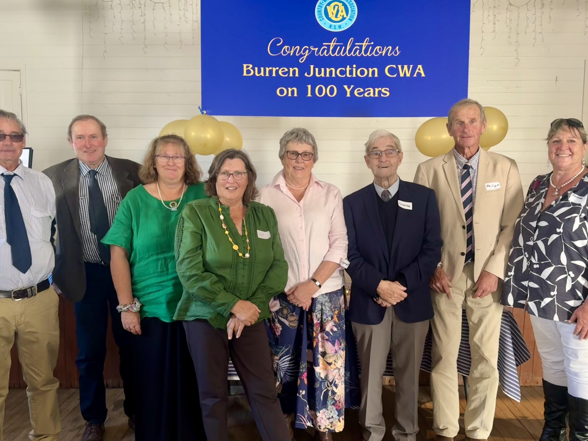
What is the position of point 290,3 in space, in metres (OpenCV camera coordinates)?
(-0.02, -1.61, 3.57)

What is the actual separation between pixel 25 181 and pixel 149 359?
1111 millimetres

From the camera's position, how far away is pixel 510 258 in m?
2.58

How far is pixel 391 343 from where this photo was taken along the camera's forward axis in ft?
8.64

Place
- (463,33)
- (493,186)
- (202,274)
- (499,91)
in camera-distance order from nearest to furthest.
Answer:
1. (202,274)
2. (493,186)
3. (463,33)
4. (499,91)

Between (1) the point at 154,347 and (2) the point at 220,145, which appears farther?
(2) the point at 220,145

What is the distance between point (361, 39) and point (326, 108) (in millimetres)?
568

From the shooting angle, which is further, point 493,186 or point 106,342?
point 106,342

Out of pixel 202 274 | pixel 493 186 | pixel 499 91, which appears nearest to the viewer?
pixel 202 274

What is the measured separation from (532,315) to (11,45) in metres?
5.41

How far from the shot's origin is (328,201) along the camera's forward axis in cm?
256

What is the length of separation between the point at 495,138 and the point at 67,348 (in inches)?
144

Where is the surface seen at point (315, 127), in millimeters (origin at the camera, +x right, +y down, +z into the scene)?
(233, -984, 5065)

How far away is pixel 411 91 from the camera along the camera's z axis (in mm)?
3580

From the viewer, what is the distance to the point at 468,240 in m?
2.63

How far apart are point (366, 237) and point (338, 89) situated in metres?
1.53

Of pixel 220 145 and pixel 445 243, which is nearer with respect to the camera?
pixel 445 243

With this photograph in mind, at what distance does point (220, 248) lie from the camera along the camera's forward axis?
221cm

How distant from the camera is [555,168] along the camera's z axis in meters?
2.50

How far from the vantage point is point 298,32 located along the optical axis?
360 cm

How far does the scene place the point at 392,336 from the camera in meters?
2.60

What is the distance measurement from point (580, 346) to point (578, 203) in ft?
2.35

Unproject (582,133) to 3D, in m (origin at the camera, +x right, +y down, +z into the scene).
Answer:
(1.46, -0.44, 2.41)
